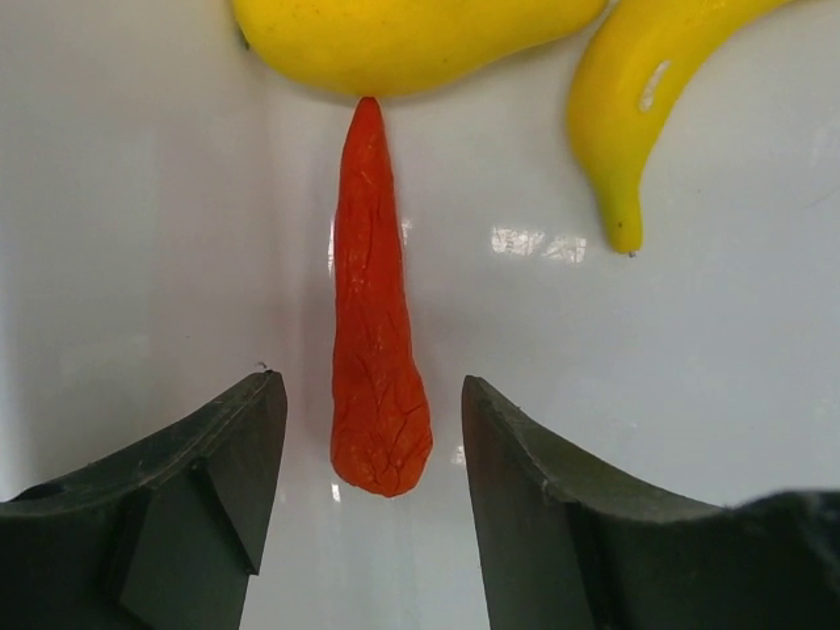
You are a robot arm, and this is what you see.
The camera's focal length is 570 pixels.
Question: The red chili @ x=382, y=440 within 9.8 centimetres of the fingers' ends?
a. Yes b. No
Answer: a

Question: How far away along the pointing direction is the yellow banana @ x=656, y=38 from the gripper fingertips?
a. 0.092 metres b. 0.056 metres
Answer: a

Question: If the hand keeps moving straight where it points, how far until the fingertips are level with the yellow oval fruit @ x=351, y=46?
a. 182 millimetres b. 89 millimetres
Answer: b

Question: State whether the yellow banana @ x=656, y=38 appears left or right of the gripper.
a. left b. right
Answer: b

